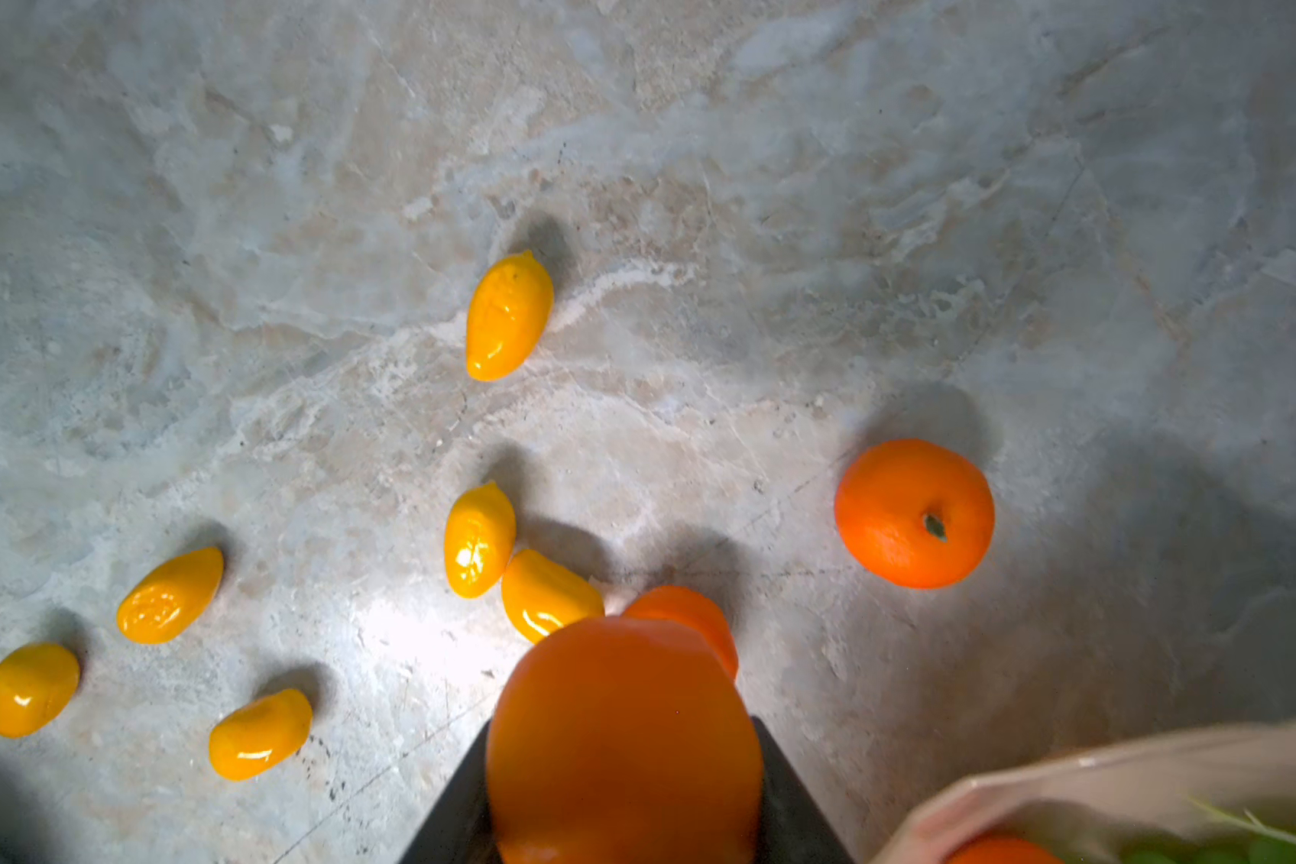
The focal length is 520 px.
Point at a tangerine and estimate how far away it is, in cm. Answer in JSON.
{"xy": [622, 793], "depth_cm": 6.5}
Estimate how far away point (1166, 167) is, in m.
0.15
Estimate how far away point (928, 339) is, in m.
0.17
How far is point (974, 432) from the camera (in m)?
0.17
